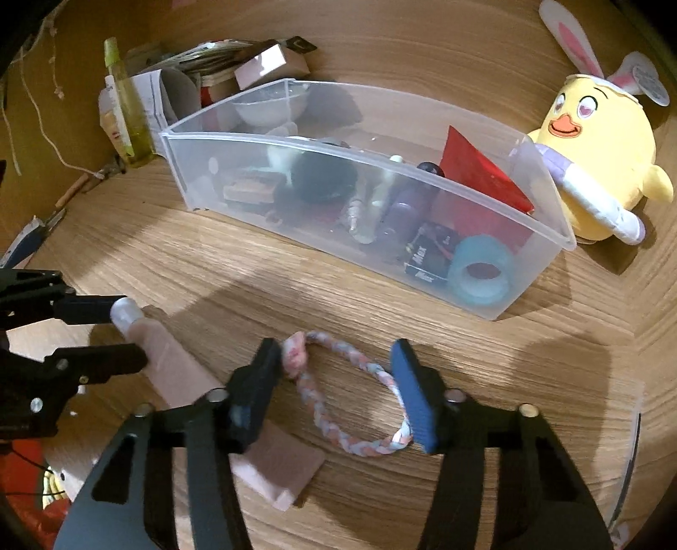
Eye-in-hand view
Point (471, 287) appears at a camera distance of 0.125m.
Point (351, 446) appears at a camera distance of 0.099m.
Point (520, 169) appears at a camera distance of 0.168m.
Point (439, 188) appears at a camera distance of 0.091m.
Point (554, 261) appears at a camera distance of 0.165m.
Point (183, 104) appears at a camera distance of 0.230m.
